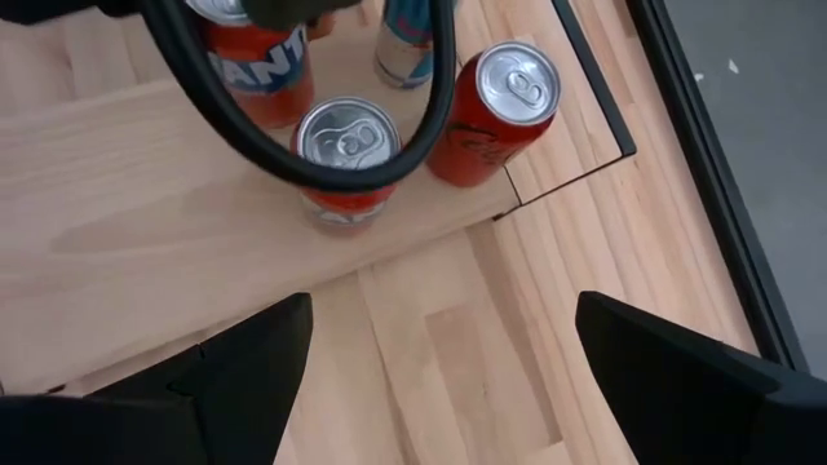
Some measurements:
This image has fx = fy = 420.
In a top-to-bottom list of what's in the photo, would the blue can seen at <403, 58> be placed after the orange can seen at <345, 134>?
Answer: No
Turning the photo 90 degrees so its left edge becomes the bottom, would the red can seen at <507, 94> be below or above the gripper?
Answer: Above
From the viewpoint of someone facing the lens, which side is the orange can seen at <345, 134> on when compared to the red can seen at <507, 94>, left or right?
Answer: Right
